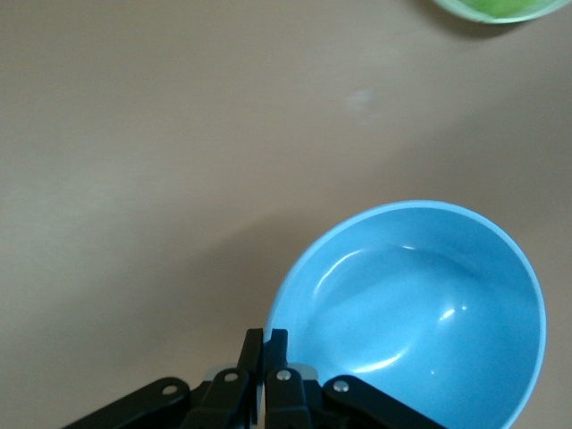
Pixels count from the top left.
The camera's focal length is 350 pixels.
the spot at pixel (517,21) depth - 29.4 centimetres
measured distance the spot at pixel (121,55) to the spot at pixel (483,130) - 34.8 centimetres
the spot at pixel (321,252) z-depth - 17.6 centimetres
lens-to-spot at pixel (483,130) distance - 34.1 centimetres
